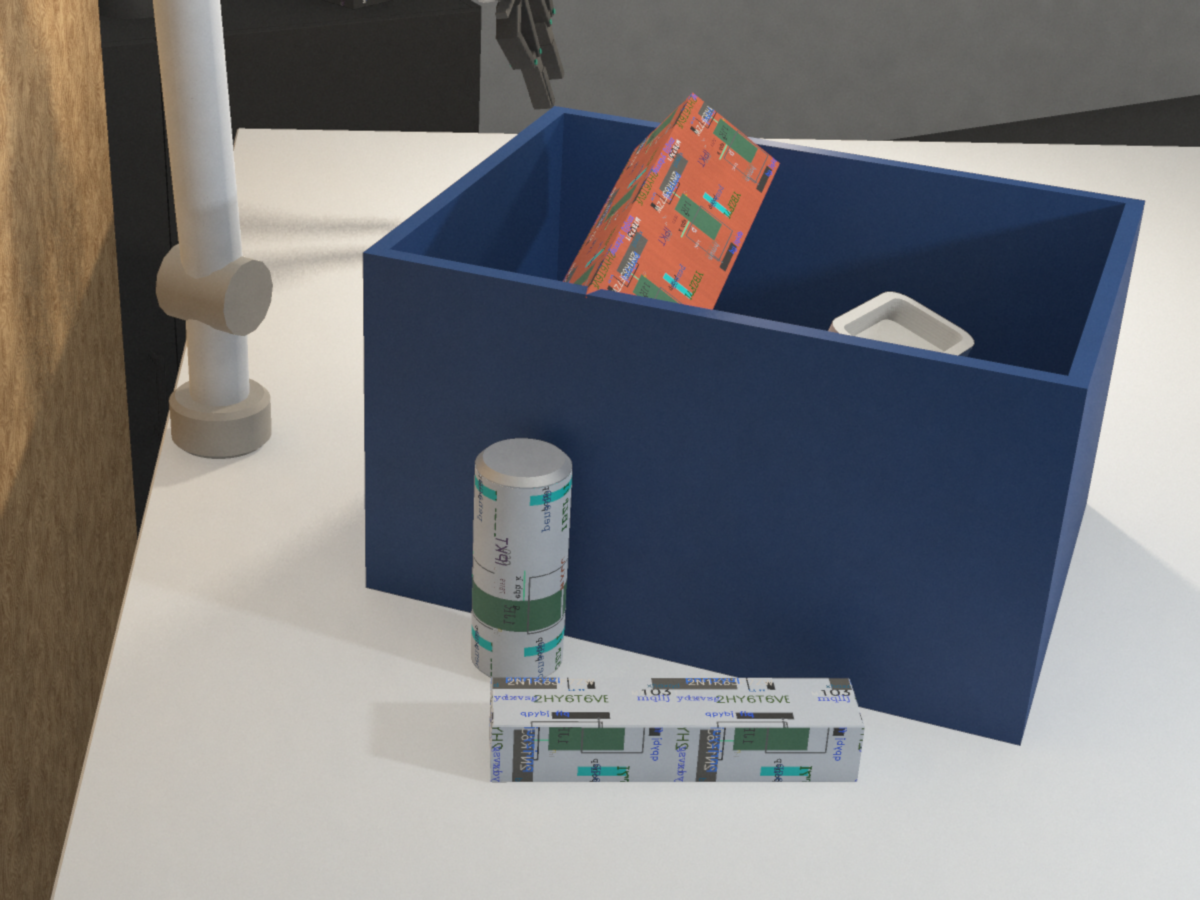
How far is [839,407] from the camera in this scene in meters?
1.003

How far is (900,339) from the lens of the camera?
45.12 inches

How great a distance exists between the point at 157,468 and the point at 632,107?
2.969 m

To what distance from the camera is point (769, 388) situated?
101.3 cm

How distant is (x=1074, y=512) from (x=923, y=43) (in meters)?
3.515

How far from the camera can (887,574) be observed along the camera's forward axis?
1.037 metres

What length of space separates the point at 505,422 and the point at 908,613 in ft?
0.815

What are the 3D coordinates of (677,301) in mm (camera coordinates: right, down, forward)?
(43, -83, 1062)

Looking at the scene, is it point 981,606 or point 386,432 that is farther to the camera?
point 386,432

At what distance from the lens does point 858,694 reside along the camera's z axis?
3.532ft

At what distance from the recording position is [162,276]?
4.136ft

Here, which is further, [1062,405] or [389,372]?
[389,372]

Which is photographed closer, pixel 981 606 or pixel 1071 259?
pixel 981 606

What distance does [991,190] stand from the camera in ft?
4.016

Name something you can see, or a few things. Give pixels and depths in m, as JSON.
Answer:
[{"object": "box", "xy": [674, 730], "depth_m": 0.994}]

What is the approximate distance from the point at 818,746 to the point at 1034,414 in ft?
0.679

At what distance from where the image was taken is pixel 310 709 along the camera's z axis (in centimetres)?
105.2

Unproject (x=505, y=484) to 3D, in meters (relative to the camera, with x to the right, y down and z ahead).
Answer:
(-0.051, 0.018, 1.020)
